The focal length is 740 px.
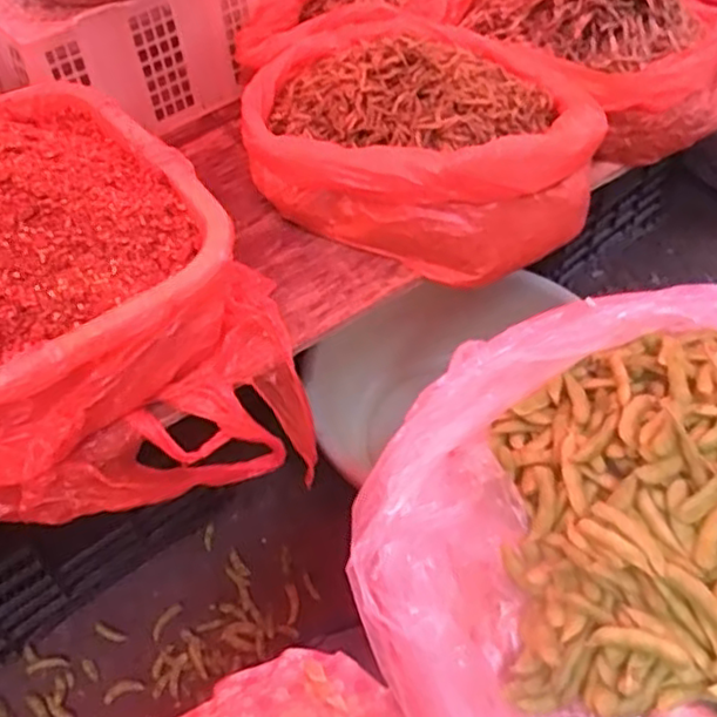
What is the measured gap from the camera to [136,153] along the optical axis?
67.6cm

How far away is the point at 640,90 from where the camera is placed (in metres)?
0.78

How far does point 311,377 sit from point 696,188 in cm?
104.0

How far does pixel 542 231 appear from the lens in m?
0.71

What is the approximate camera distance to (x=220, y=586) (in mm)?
1026

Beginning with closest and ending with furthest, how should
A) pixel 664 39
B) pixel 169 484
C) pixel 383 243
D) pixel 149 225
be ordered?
pixel 149 225 → pixel 169 484 → pixel 383 243 → pixel 664 39

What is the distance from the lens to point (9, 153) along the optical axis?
56.6 centimetres

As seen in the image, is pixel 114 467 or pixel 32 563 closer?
pixel 114 467

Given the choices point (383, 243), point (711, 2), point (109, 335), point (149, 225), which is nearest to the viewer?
point (109, 335)

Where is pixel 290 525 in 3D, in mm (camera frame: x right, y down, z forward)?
(-99, 234, 1076)

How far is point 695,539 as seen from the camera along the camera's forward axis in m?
0.47

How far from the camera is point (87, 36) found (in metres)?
0.79

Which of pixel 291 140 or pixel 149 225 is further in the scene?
pixel 291 140

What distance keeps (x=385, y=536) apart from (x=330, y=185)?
0.38 m

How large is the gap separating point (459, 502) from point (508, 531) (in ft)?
0.24

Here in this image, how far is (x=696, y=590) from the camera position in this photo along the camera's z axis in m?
0.46

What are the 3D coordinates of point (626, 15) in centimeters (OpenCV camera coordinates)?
(29.4, -37.8, 81.8)

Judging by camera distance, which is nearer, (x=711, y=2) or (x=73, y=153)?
(x=73, y=153)

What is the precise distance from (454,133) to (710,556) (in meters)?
0.44

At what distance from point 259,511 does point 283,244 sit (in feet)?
1.55

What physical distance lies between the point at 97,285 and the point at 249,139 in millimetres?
289

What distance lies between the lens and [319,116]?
2.470ft

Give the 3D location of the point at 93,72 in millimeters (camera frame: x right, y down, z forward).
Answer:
(-311, -336, 816)
